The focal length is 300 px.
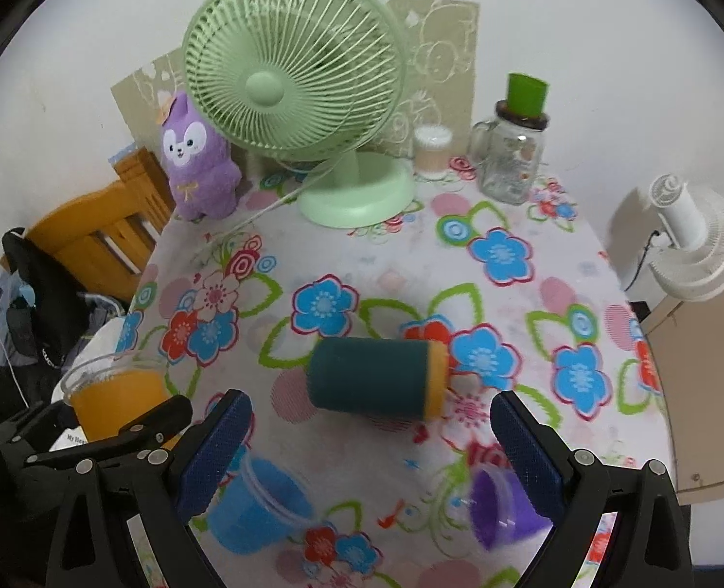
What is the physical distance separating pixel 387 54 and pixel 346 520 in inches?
15.00

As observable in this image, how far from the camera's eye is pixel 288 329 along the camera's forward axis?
312 mm

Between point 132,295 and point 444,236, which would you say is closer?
point 444,236

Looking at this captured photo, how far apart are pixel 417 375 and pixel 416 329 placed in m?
0.089

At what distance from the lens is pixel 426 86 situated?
0.371 meters

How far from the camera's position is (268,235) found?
401mm

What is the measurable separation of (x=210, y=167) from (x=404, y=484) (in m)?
0.470

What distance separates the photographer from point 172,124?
0.337 metres

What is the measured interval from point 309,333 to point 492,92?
454 millimetres

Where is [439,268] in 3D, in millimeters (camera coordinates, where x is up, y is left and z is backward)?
(30, -88, -335)

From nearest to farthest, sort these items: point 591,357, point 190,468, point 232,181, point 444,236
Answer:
point 190,468 → point 591,357 → point 444,236 → point 232,181

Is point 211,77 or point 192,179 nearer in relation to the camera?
point 211,77

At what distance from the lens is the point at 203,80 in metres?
0.199

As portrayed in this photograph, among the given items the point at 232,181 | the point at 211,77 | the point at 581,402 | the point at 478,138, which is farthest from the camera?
the point at 478,138

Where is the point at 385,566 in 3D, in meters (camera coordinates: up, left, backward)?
(-0.226, -0.018, -0.171)

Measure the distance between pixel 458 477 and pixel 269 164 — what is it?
0.536m

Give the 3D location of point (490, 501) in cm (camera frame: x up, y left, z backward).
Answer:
(-15.5, -9.6, -17.0)

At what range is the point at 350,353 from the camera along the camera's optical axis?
233mm

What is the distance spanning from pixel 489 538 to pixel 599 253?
38.3 centimetres

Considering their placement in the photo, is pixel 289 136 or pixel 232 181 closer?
pixel 289 136

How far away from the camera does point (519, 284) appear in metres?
0.310

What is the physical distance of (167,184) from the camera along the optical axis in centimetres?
46.6

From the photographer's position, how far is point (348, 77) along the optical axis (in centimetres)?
18.7
